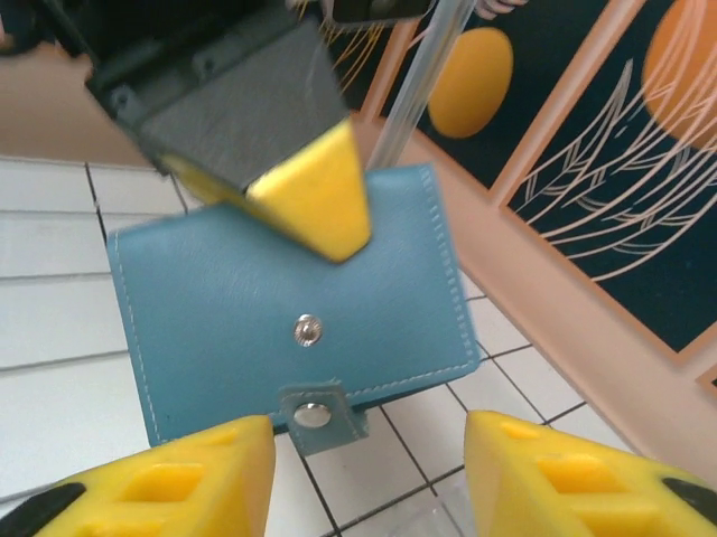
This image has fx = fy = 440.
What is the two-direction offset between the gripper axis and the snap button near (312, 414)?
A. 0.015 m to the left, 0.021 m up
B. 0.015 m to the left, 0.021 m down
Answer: B
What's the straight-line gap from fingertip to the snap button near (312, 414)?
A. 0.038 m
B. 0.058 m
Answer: A
